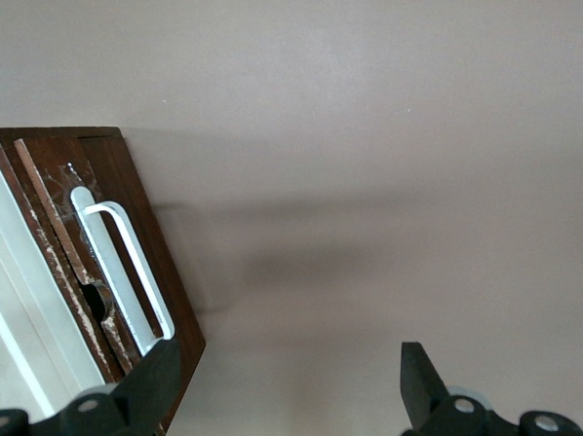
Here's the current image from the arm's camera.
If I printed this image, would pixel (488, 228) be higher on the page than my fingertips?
yes

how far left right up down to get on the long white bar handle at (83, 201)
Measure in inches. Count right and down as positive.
-8.7, -0.9

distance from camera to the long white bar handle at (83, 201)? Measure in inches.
14.9

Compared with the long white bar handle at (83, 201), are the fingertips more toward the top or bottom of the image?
bottom

